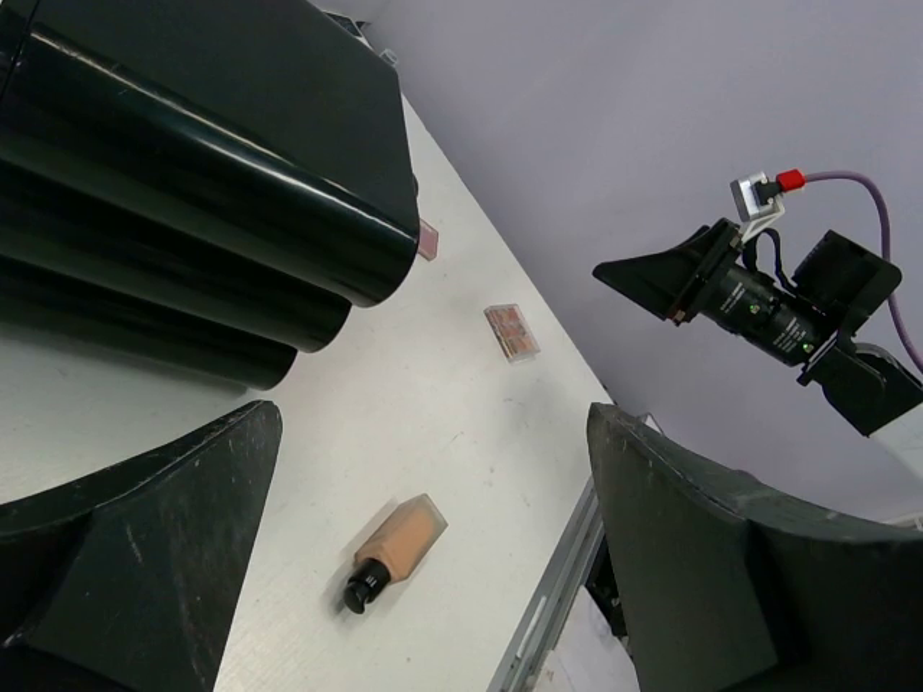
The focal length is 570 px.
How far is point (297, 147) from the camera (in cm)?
26.4
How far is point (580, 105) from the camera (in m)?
0.779
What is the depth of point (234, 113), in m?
0.244
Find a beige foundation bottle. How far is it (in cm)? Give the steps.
Position in the image: (395, 548)
Opposite edges: (372, 537), (411, 573)
Apparent size = √((411 - 372)² + (573 - 537)²) = 53 px
True size ≈ 3.7 cm
Distance = focal length · true size / apparent size = 570 · 3.7 / 53 = 39.8 cm
